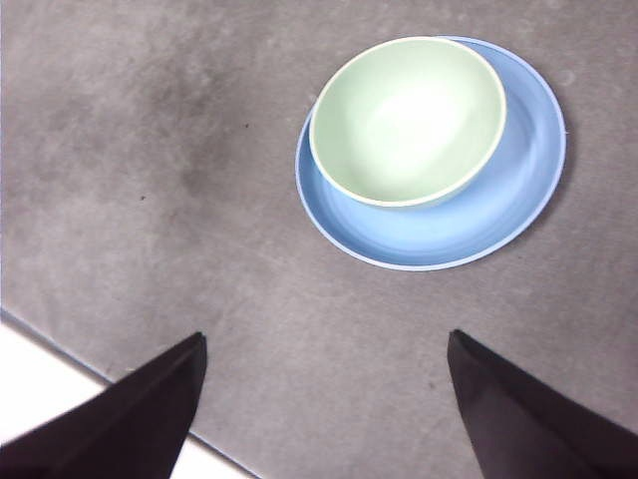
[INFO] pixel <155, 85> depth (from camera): 48.5 centimetres
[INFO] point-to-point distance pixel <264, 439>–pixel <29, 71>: 53.2 centimetres
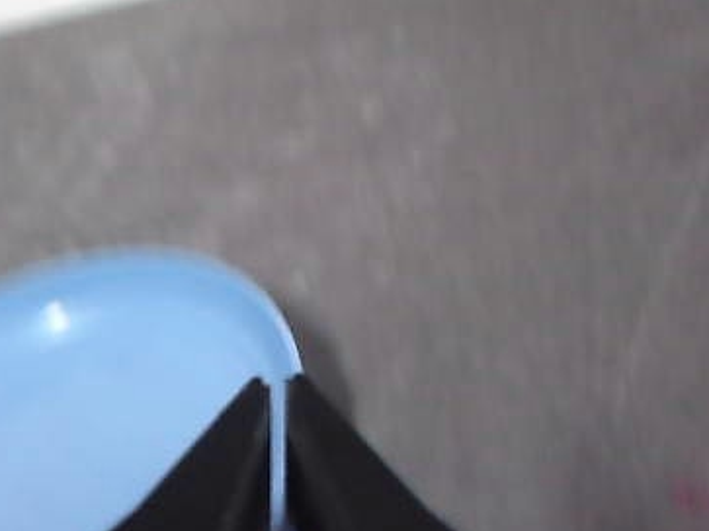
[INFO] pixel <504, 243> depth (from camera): 35.4 centimetres
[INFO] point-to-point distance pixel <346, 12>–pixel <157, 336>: 31.5 centimetres
